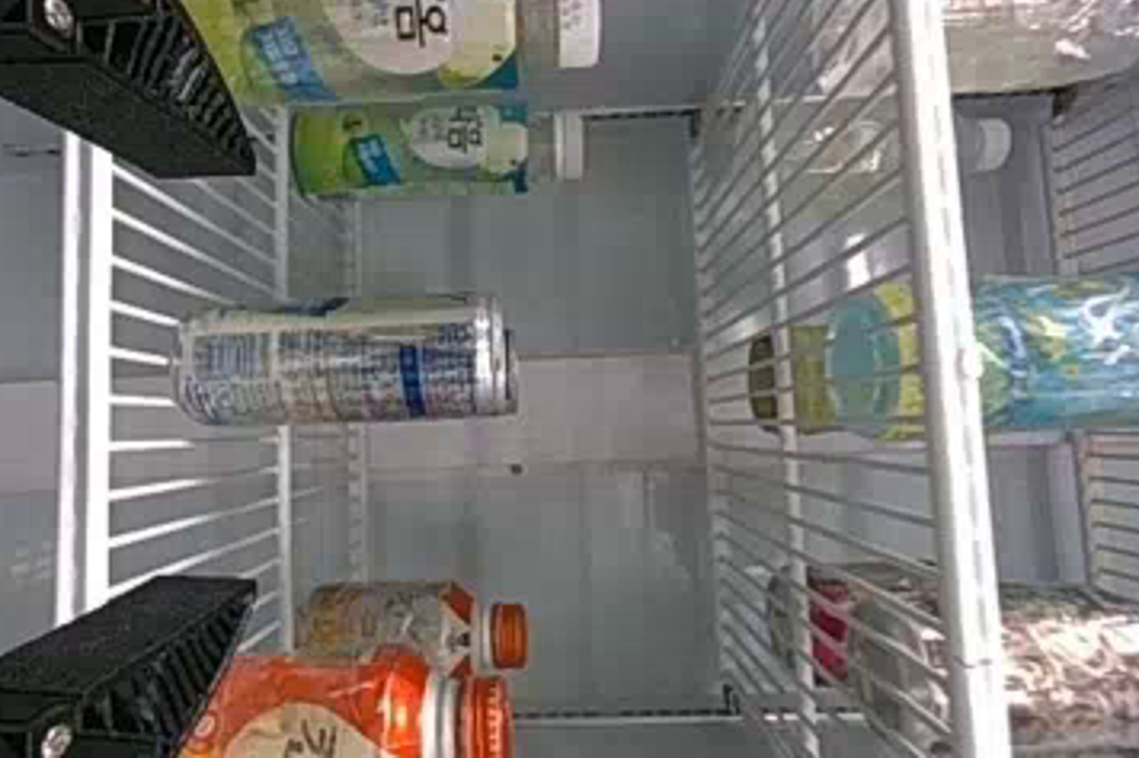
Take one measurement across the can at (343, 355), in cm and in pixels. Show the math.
Actual size ≈ 5.1 cm
Edge pixels: (342, 298), (346, 420)
Size in pixels = √((346 − 342)² + (420 − 298)²) = 122 px
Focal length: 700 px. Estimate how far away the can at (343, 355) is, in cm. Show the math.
Distance from the camera = focal length × actual size / size in pixels = 700 × 5.1 / 122 = 29.3 cm
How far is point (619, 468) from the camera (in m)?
0.553
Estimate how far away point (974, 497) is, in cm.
20.8
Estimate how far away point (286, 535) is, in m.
0.384
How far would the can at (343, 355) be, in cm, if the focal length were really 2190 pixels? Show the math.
Distance from the camera = focal length × actual size / size in pixels = 2190 × 5.1 / 122 = 91.5 cm
